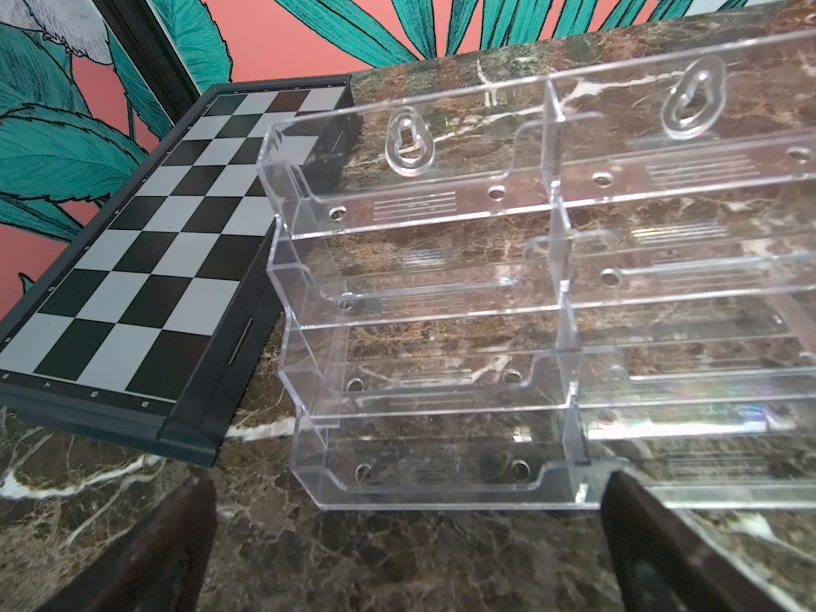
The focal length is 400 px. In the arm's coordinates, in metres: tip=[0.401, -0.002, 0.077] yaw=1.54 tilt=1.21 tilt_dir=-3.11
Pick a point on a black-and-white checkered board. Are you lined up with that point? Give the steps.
Black-and-white checkered board: pixel (116, 335)
Where the gripper would land if it went straight down: (436, 545)
Offset right in the image: about -0.138 m
Offset up in the image: about 0.074 m
Image right, in the arm's axes = (cos(yaw), sin(yaw)) = (cos(1.54), sin(1.54)) = (0.031, 1.000)
Image up, in the arm's axes = (-sin(yaw), cos(yaw)) = (-1.000, 0.031)
Move = offset right * image right + offset up * image up = -0.138 * (0.031, 1.000) + 0.074 * (-1.000, 0.031) = (-0.078, -0.136) m
Goal = tip + move = (0.401, -0.002) + (-0.078, -0.136) = (0.323, -0.138) m
Length of the move = sqrt((-0.078)^2 + (-0.136)^2) = 0.157 m
Lined up (within 0.02 m)? 0.157 >= 0.02, so no
